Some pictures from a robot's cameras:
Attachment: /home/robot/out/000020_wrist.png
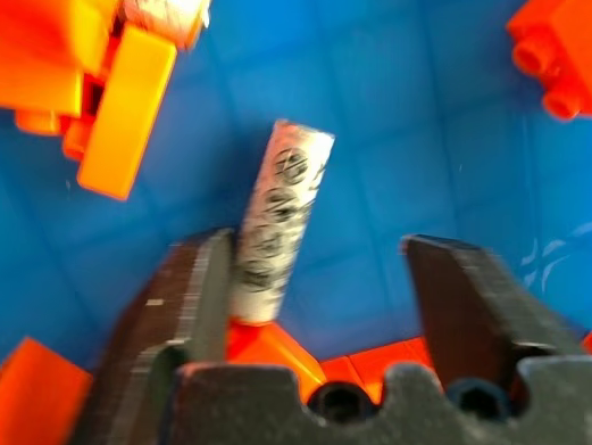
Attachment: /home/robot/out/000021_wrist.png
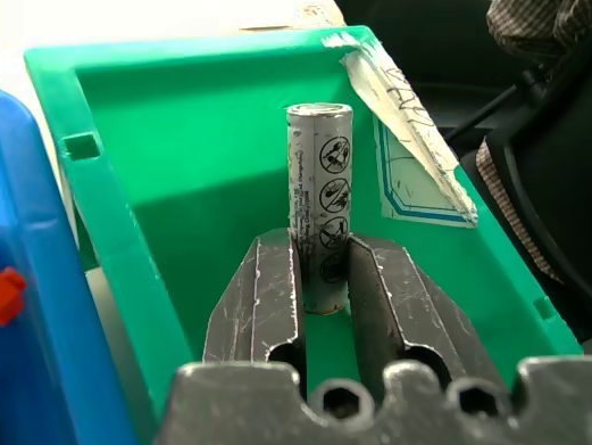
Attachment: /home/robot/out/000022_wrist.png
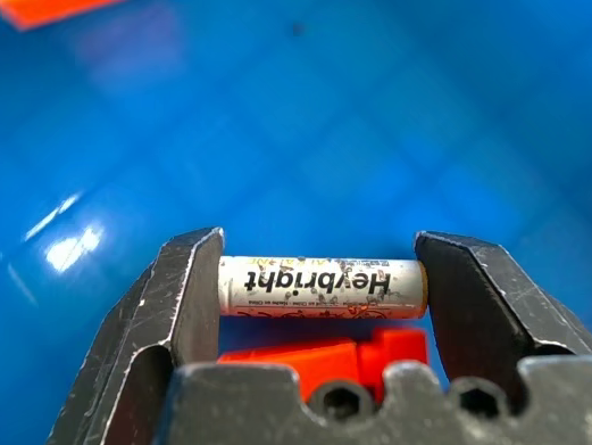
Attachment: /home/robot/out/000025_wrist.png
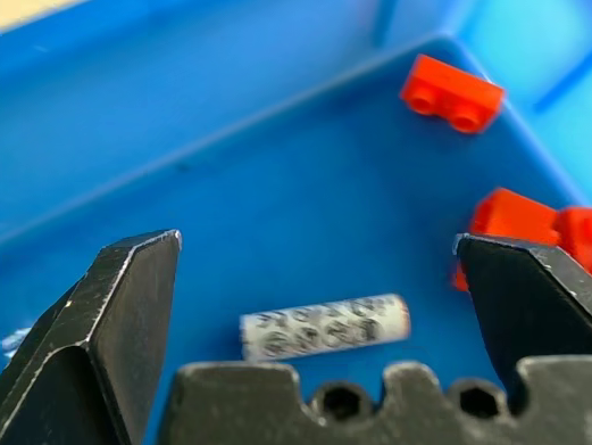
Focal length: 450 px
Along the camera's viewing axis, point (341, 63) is 16 cm out.
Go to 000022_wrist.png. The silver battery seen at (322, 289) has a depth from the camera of 10 cm.
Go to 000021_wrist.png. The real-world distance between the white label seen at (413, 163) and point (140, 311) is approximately 12 cm.
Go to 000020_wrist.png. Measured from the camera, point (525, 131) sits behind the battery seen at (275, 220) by 2 cm.
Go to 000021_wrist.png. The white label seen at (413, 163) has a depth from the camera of 18 cm.
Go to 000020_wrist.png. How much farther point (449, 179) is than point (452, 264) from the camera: 4 cm.
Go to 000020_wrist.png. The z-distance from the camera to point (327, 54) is 10 cm.
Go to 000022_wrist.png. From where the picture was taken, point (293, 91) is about 12 cm away.
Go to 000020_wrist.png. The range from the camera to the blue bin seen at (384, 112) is 11 cm.
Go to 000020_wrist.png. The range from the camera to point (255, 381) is 6 cm.
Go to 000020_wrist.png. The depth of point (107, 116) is 8 cm.
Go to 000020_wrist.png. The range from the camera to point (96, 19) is 8 cm.
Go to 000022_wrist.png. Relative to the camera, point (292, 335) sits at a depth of 11 cm.
